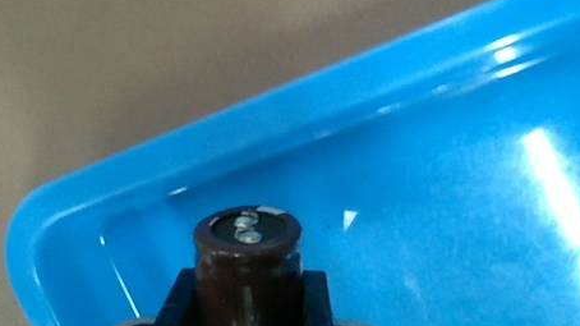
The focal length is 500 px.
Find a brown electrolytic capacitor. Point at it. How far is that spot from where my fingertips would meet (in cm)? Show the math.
Where the fingertips would meet: at (251, 316), depth ≈ 16.4 cm
Brown electrolytic capacitor: at (248, 258), depth ≈ 12.4 cm
Forward = object depth − fingertip depth = 12.4 − 16.4 = -4.0 cm
Right of the fingertips ≈ 0.2 cm
Down from the fingertips ≈ -3.0 cm
Straight-line distance = √(forward² + right² + down²) = √((-4.0)² + 0.2² + (-3.0)²) = 5.0 cm
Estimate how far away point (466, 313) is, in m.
0.184
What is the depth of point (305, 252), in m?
0.191
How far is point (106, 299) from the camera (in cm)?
20.4
